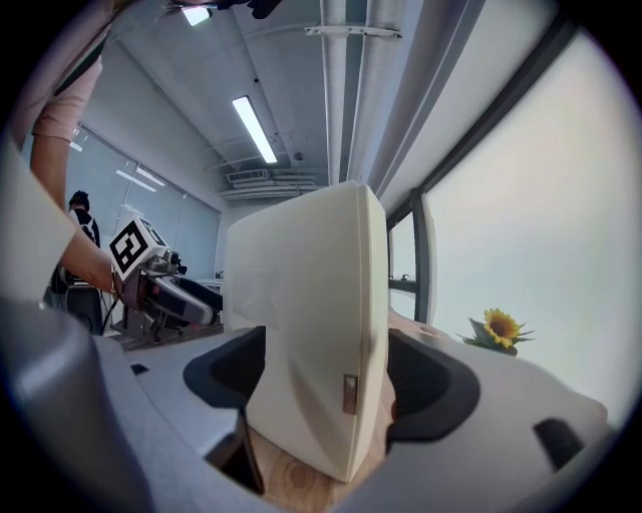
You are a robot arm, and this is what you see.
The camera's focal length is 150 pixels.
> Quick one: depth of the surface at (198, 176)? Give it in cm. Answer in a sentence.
From where the picture was taken, the surface at (198, 176) is about 245.4 centimetres away.
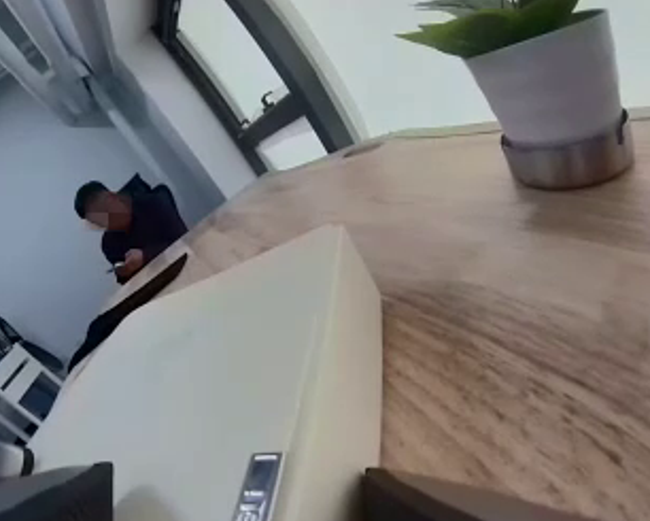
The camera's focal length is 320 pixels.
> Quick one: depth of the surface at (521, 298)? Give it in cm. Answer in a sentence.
From where the picture was taken, the surface at (521, 298) is about 16.1 centimetres away.
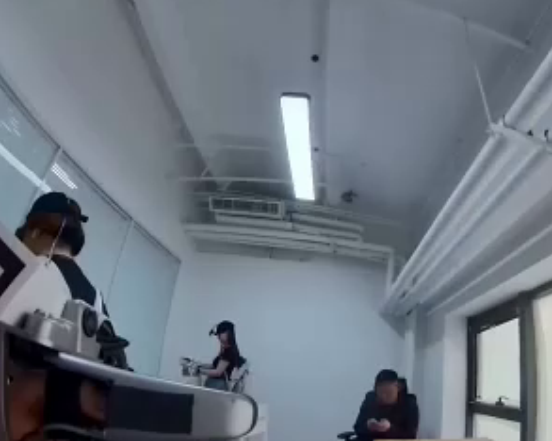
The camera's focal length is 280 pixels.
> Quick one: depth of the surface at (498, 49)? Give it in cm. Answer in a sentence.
From where the picture was taken, the surface at (498, 49) is about 161.3 centimetres away.
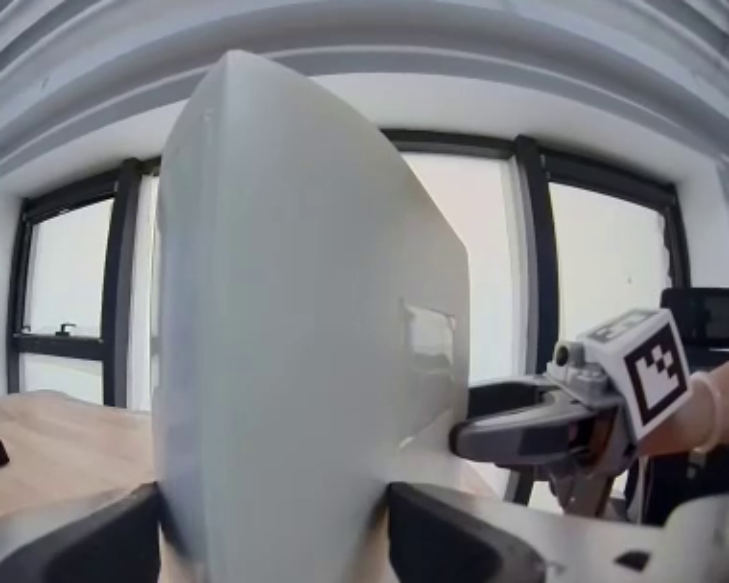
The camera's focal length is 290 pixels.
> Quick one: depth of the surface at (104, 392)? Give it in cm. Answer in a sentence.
From where the picture was taken, the surface at (104, 392) is about 86.2 centimetres away.
